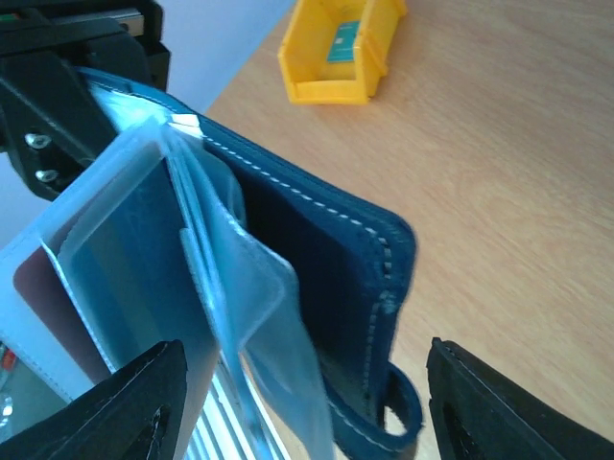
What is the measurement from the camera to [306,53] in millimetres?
507

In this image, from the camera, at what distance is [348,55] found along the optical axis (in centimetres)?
51.5

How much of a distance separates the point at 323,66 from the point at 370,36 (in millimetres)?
117

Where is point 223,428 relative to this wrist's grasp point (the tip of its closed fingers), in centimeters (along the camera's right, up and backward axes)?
(-10.0, -21.2, -36.1)

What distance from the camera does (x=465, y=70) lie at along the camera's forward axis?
0.42 meters

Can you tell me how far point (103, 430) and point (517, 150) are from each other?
1.335ft

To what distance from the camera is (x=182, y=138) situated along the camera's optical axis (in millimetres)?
95

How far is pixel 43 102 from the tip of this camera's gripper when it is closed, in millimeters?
115

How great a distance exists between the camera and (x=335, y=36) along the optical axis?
53.9 cm

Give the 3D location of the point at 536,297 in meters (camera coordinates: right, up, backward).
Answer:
(0.202, -0.061, -0.325)

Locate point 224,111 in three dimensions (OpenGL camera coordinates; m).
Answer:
(-0.134, 0.196, -0.637)

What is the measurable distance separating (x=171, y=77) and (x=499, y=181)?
56.8cm

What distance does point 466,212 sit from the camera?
378 millimetres

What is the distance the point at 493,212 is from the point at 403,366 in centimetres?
17.4

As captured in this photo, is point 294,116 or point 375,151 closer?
point 375,151

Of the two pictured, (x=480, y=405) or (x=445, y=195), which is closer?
(x=480, y=405)

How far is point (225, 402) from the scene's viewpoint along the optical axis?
465mm

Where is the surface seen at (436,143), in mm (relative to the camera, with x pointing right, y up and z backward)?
(147, 93, -416)

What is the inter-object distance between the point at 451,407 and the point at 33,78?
154 mm

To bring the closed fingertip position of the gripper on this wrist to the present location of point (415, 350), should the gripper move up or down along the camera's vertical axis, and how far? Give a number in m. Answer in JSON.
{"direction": "down", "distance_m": 0.086}

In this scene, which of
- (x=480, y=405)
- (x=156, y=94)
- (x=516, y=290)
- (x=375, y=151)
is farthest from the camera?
(x=375, y=151)

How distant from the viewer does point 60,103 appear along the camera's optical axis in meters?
0.12

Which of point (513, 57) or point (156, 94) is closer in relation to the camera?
point (156, 94)

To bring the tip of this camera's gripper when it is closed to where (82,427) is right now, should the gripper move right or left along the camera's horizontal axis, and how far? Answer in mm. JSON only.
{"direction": "left", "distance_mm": 35}

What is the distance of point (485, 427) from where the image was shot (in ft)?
0.23

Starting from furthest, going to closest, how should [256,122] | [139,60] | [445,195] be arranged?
[256,122], [445,195], [139,60]
